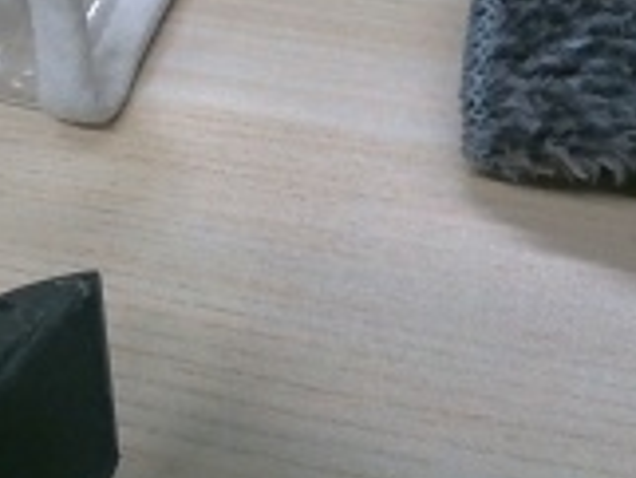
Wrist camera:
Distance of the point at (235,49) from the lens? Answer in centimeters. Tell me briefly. 14.1 centimeters, roughly.
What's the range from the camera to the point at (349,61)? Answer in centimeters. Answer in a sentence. I'd say 13.6 centimeters.
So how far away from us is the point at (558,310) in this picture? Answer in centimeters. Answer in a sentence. Its depth is about 10.9 centimeters.
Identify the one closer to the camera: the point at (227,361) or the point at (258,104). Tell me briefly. The point at (227,361), by the look of it.
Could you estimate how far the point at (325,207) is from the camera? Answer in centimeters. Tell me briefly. Estimated at 12.2 centimeters.
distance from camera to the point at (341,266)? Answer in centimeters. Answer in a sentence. The point at (341,266) sits about 11.7 centimeters away.
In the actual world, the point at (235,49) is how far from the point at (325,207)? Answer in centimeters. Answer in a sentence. I get 3.5 centimeters.
